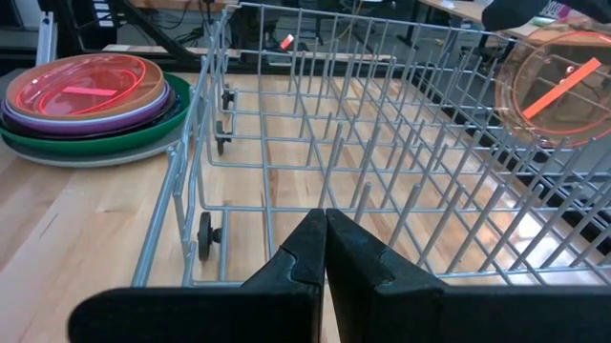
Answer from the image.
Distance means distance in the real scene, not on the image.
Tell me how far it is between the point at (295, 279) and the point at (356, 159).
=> ~38.3 centimeters.
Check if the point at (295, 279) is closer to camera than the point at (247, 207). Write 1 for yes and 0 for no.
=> 1
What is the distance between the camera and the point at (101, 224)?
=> ~30.8 centimeters.
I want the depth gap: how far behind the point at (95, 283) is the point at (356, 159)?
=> ~17.8 centimeters.
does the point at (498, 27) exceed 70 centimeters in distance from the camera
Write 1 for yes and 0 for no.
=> 0
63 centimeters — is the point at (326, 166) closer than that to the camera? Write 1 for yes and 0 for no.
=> 1
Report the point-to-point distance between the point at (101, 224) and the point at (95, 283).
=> ~7.2 centimeters.
